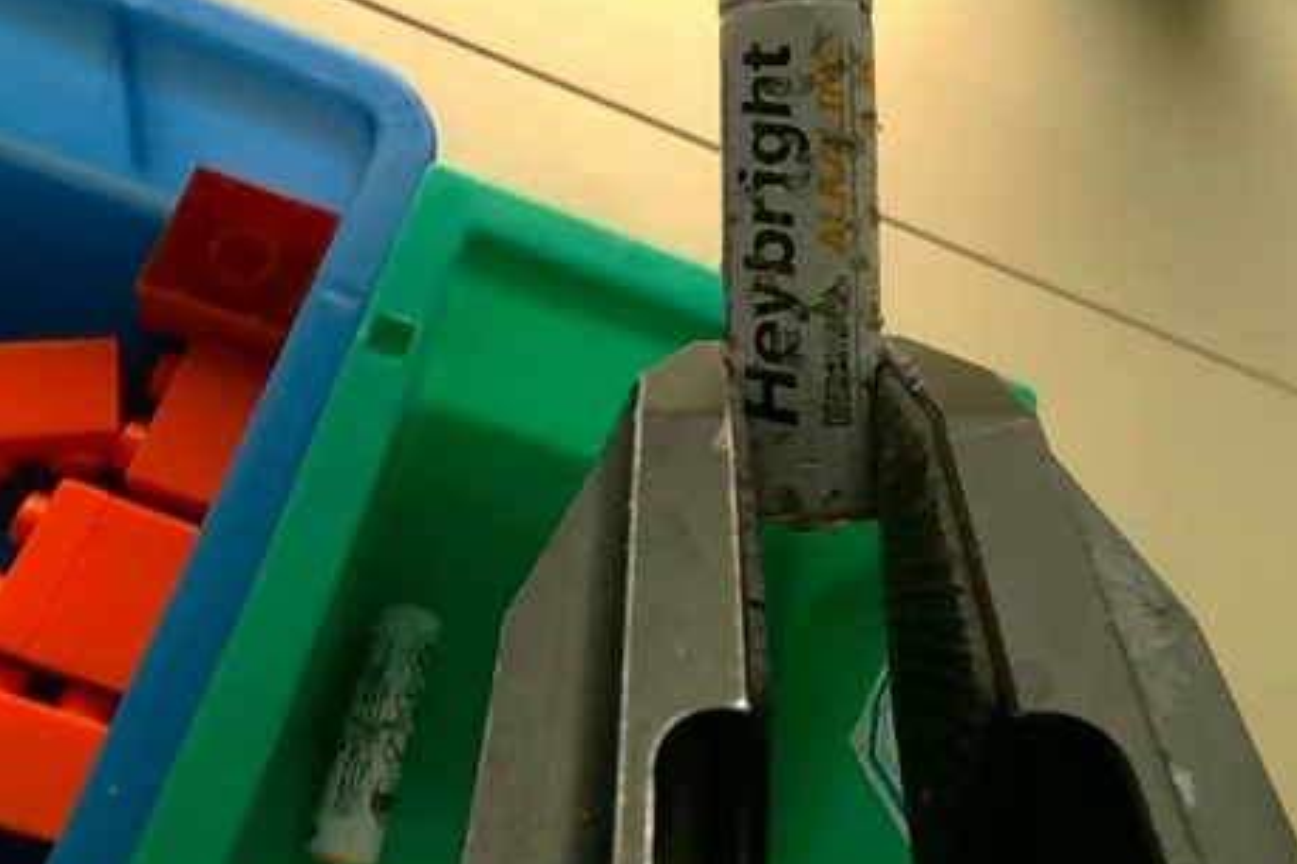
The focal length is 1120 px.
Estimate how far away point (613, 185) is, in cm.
28.1
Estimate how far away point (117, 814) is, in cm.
13.4
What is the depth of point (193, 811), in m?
0.130
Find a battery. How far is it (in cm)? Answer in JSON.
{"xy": [797, 239], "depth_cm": 9.3}
